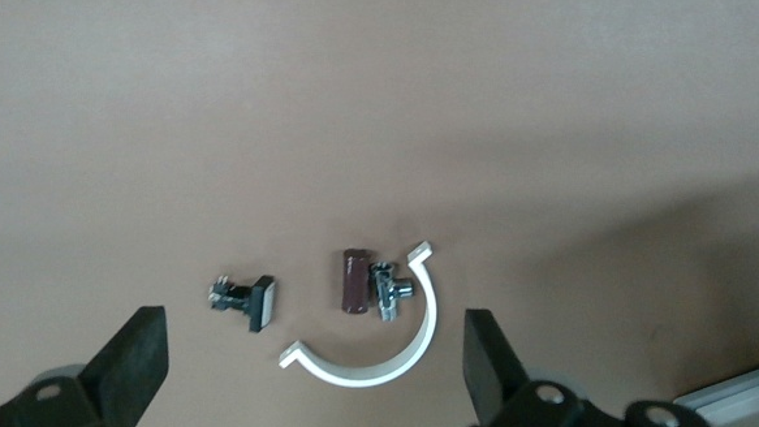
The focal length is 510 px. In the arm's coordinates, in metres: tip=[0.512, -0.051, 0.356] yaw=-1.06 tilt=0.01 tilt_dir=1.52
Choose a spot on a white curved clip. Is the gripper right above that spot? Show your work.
White curved clip: at (375, 365)
Going straight down, the gripper lands at: (339, 177)
Error right in the image: about 0.034 m
Error up in the image: about -0.207 m
Image right, in the arm's axes = (cos(yaw), sin(yaw)) = (cos(-1.06), sin(-1.06)) = (0.489, -0.872)
Image up, in the arm's axes = (-sin(yaw), cos(yaw)) = (0.872, 0.489)
Move = error right * image right + error up * image up = 0.034 * (0.489, -0.872) + (-0.207) * (0.872, 0.489) = (-0.164, -0.131) m
New position = tip + move = (0.512, -0.051) + (-0.164, -0.131) = (0.348, -0.182) m
Distance to move = sqrt((-0.164)^2 + (-0.131)^2) = 0.210 m
Lined up (within 0.02 m)? 0.210 >= 0.02, so no
